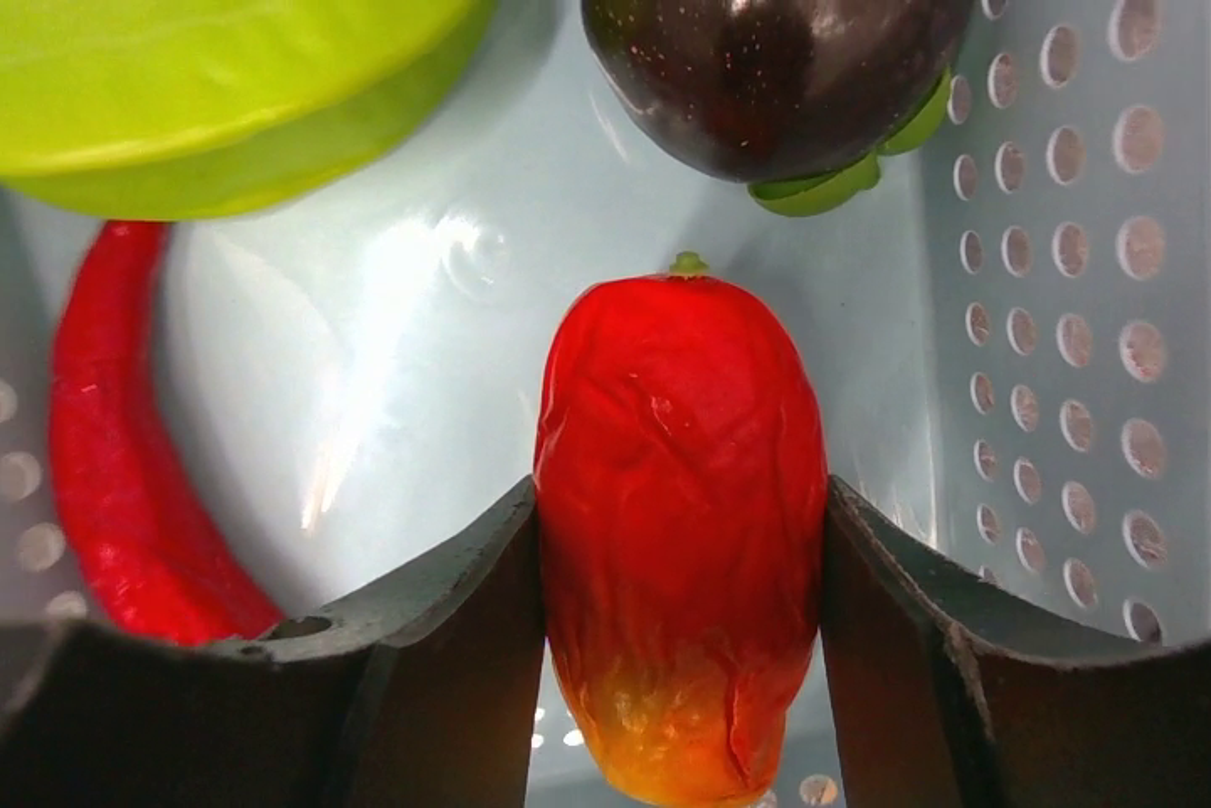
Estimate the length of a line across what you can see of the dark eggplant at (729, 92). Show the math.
True size ≈ 5.2 cm
Endpoints: (614, 92), (930, 92)
Size in pixels = 930 - 614 = 316 px
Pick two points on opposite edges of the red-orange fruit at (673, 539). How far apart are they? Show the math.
True size ≈ 4.6 cm
Endpoints: (540, 539), (821, 539)
Size in pixels = 821 - 540 = 281 px
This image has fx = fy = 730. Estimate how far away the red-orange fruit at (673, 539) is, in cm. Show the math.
Distance = focal length × true size / size in pixels = 730 × 4.6 / 281 = 12.0 cm
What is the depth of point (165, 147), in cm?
11.0
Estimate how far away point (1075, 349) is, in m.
0.122
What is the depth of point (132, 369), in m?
0.146
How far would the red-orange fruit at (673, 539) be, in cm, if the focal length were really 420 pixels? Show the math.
Distance = focal length × true size / size in pixels = 420 × 4.6 / 281 = 6.9 cm
